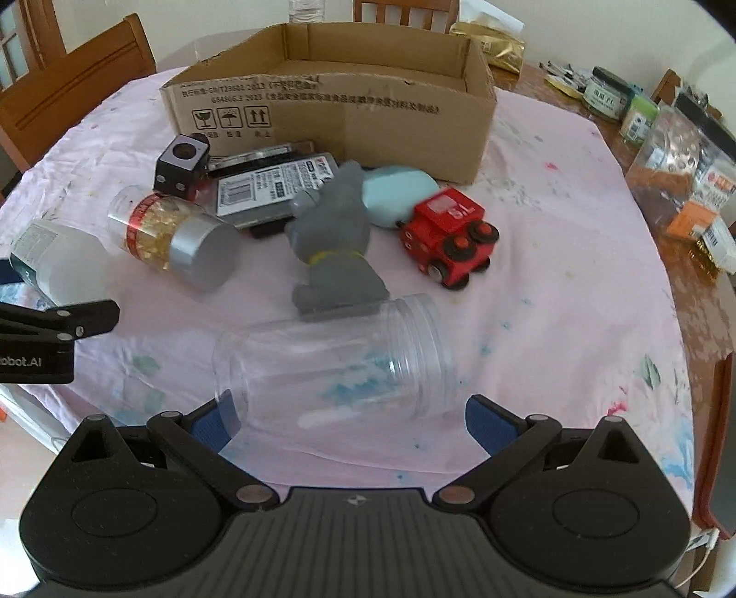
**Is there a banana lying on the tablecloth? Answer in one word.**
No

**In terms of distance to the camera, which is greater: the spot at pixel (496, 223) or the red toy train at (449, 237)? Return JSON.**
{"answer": "spot at pixel (496, 223)"}

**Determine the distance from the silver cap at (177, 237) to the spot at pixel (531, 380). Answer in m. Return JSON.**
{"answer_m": 0.200}

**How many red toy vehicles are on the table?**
There is one red toy vehicle on the table.

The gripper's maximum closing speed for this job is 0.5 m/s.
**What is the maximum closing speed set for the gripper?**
The gripper's maximum closing speed is 0.5 m/s.

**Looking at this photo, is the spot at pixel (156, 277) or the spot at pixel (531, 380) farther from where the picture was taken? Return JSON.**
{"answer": "spot at pixel (156, 277)"}

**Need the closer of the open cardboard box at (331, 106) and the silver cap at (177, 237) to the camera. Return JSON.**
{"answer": "silver cap"}

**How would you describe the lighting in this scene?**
Bright and fairly even.

